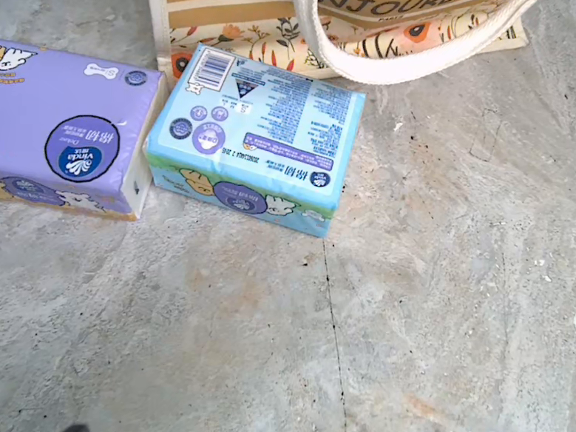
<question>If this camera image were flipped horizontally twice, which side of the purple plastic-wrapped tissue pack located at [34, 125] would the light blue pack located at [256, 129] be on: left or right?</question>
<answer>Right.</answer>
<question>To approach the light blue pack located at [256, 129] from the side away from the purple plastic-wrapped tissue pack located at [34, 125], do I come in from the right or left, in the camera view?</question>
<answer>Right.</answer>
